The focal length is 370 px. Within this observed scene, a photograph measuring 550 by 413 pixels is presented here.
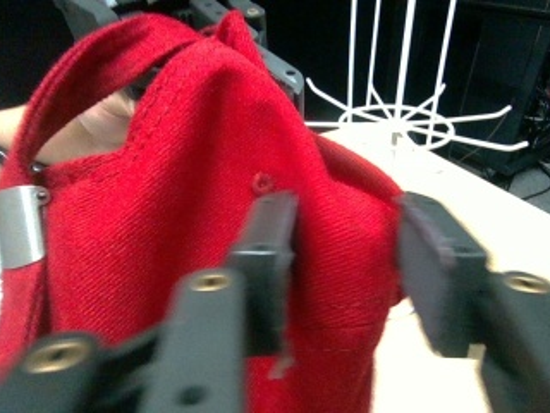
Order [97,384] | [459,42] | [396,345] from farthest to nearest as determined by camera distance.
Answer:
[459,42] → [396,345] → [97,384]

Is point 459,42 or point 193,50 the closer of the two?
point 193,50

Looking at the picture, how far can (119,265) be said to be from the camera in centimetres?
8.7

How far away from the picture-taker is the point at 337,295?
8.8 centimetres

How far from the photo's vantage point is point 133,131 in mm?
92

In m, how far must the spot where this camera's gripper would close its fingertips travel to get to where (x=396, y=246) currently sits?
0.022

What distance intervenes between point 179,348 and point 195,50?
70mm

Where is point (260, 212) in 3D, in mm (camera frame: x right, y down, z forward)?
(-4, 2, 98)

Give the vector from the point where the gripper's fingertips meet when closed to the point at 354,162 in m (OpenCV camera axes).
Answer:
(0.007, -0.021, 0.008)

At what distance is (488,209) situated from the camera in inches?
21.92

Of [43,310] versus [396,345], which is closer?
[43,310]

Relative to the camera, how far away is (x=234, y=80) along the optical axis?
0.304ft

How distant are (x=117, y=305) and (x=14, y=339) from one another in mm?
29

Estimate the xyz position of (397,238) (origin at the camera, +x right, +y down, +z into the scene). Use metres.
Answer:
(0.031, 0.008, 0.092)

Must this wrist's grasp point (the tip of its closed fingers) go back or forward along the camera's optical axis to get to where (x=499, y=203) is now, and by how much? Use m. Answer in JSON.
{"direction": "forward", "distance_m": 0.456}

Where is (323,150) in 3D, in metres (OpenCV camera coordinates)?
(0.014, -0.016, 0.104)

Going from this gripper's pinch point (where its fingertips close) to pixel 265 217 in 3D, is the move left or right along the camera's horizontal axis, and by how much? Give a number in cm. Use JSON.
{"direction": "left", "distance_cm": 2.1}

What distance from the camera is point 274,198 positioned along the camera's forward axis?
3.61 inches

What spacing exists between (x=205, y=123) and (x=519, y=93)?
1.736m

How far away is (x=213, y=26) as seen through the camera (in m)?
0.157

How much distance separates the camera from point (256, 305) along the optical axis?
0.083m

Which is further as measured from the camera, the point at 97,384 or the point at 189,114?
the point at 189,114

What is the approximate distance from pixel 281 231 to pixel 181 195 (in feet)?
0.086

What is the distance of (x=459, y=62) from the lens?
1529 mm

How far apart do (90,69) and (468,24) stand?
1.716m

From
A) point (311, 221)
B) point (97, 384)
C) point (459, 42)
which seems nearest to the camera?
point (97, 384)

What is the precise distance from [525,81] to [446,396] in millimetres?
1520
